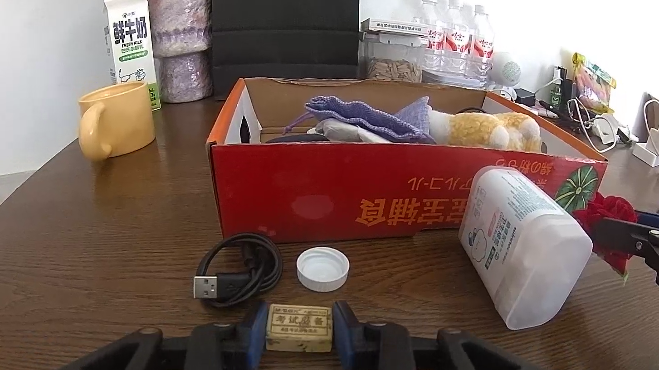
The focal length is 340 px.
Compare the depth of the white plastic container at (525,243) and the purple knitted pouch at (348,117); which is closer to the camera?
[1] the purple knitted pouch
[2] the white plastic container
2
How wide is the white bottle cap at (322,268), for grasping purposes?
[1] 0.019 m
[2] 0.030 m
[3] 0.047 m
2
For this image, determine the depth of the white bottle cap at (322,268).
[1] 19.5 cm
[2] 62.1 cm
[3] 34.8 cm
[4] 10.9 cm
1
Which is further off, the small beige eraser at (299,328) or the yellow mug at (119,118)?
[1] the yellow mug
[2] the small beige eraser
1
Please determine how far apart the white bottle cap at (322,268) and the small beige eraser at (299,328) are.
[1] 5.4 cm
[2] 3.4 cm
1
